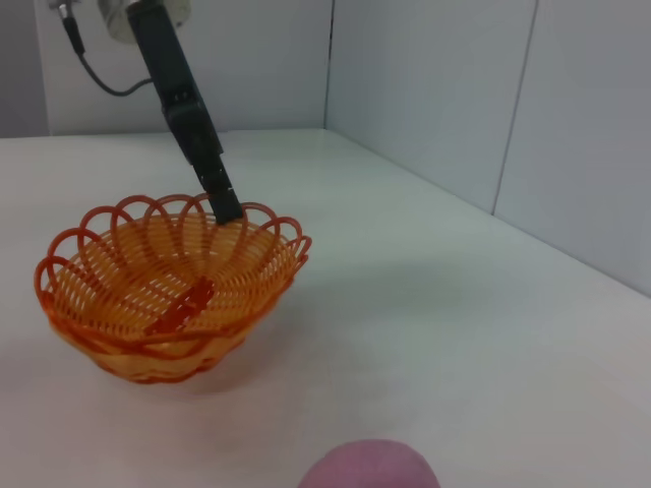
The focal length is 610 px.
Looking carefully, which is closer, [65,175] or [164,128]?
[65,175]

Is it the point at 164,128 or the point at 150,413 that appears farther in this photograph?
the point at 164,128

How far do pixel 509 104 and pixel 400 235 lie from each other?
17.6 cm

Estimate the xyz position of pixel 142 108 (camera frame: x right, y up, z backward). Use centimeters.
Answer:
(-25.8, 18.8, -84.8)

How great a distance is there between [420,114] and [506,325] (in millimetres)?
375

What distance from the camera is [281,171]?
0.749 meters

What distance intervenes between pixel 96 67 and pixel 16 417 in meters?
0.597

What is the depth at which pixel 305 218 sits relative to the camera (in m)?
0.612

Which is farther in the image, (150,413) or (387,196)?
(387,196)

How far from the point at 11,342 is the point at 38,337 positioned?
0.015 metres

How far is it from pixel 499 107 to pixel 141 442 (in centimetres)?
48.1

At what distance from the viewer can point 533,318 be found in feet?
1.512

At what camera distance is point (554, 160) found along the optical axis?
576 millimetres

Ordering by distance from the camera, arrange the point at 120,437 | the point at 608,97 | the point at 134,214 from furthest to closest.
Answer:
the point at 134,214
the point at 608,97
the point at 120,437

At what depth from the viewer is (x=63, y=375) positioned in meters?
0.354

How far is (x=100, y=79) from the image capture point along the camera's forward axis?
81.2cm

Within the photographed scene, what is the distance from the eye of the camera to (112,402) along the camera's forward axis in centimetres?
33.7

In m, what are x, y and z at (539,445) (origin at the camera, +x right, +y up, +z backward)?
(0.111, -0.108, -0.333)

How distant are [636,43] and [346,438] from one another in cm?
38.6

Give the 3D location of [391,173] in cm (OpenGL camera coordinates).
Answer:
(7.5, 9.1, -77.8)

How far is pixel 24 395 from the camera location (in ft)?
1.101

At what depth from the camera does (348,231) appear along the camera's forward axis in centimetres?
59.0

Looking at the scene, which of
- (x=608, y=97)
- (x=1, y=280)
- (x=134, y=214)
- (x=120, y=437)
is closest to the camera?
(x=120, y=437)
